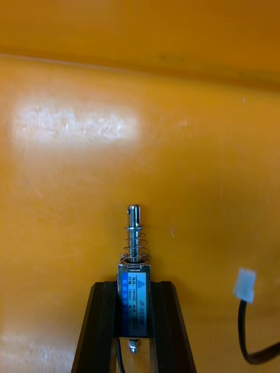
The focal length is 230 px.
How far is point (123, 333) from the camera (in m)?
0.092
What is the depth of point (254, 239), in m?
0.102
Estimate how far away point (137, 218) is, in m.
0.103
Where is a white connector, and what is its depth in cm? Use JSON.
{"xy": [245, 284], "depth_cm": 10.3}
